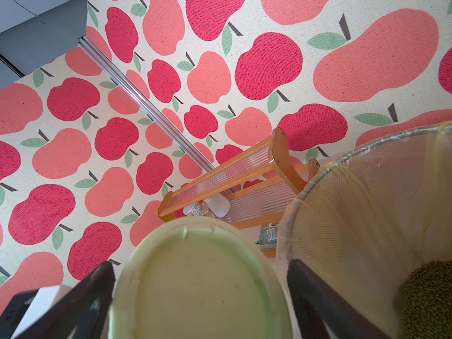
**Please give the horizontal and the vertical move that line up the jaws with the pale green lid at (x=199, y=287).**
0.000m left, 0.002m down

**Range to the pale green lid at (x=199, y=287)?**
0.090m

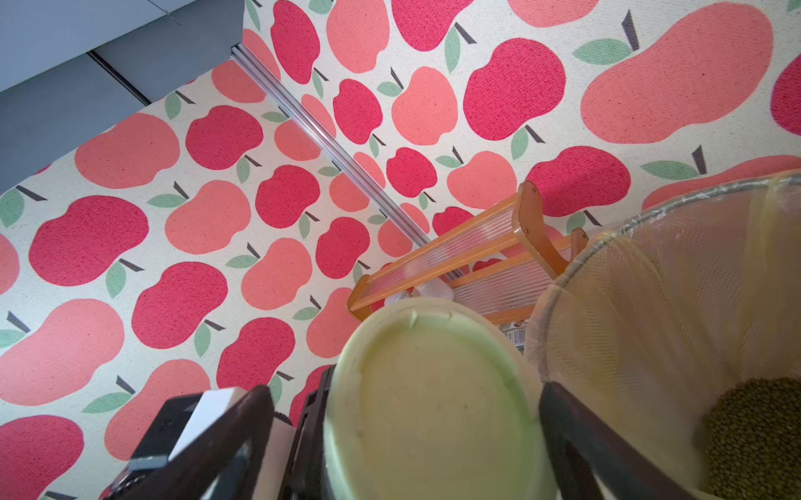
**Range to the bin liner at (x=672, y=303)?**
0.287m

